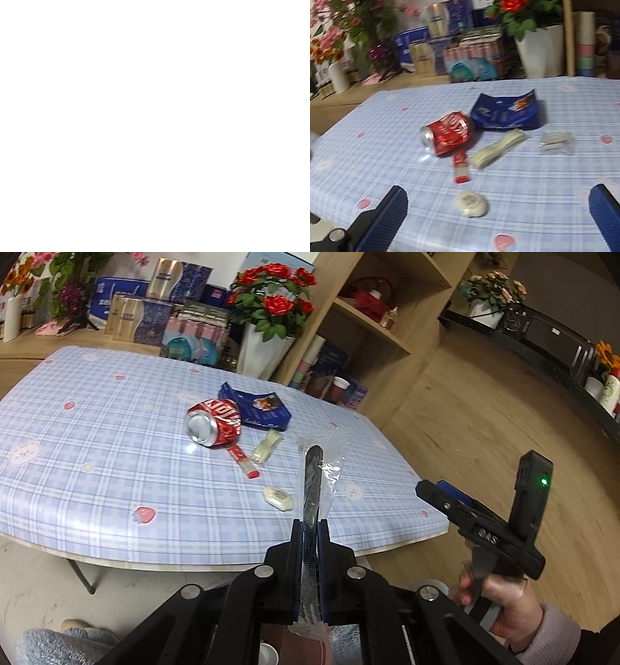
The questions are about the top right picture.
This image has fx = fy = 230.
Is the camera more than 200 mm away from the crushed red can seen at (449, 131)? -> yep
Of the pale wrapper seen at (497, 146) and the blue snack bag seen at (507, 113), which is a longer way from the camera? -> Of the pale wrapper seen at (497, 146) and the blue snack bag seen at (507, 113), the camera is farther from the blue snack bag.
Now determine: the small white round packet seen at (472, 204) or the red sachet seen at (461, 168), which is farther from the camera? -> Of the small white round packet seen at (472, 204) and the red sachet seen at (461, 168), the more remote from the camera is the red sachet.
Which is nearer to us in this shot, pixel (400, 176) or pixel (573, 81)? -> Of pixel (400, 176) and pixel (573, 81), the lower depth value goes to pixel (400, 176).
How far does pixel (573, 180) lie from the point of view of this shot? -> From the viewpoint of this photo, pixel (573, 180) is 313 mm away.
